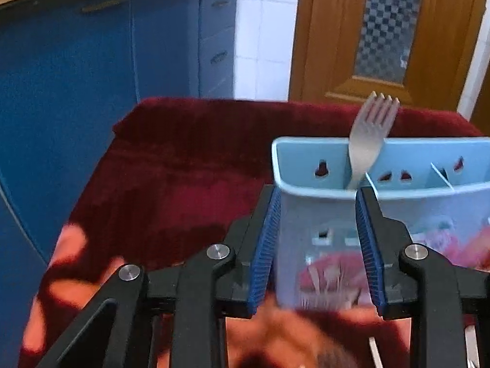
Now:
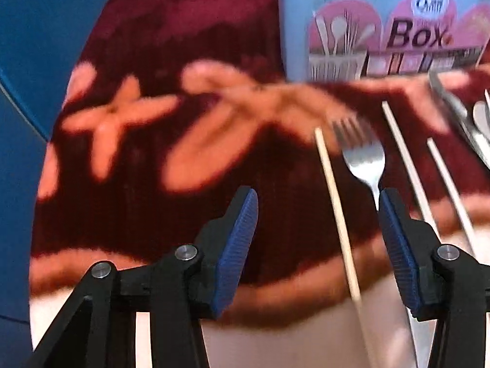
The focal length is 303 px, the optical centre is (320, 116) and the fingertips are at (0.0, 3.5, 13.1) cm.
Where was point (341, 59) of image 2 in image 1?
[332, 295]
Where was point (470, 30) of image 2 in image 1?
[471, 252]
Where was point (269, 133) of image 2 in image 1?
[254, 362]
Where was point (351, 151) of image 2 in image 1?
out of view
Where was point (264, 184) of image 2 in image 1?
out of view
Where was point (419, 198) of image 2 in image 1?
out of view
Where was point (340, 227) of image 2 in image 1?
out of view
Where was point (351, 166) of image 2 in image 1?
out of view
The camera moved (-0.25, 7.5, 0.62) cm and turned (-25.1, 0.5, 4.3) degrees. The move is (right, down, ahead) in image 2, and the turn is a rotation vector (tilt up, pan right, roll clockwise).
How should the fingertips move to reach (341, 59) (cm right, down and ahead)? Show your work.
Match in image 1: (332, 295)
Lens distortion: too large to triangulate
Estimated depth ≈ 21.5 cm
Right of the camera = (x − centre x) × depth / focal length = (341 − 320) × 21.5 / 303 = 1.5 cm
Down from the camera = (y − centre y) × depth / focal length = (59 − 116) × 21.5 / 303 = -4.0 cm
From the fingertips = (right, down, depth) − fingertips = (1.5, -4.0, 21.5) − (0.0, 3.5, 13.1) = (1.5, -7.5, 8.4) cm
Would closing now pinch that exact spot? no
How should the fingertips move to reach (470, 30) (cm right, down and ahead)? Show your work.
Match in image 1: (471, 252)
Lens distortion: too large to triangulate
Estimated depth ≈ 22.1 cm
Right of the camera ≈ 12.4 cm
Down from the camera ≈ -7.1 cm
From the fingertips = (right, down, depth) − fingertips = (12.4, -7.1, 22.1) − (0.0, 3.5, 13.1) = (12.4, -10.6, 9.0) cm
Would closing now pinch that exact spot? no
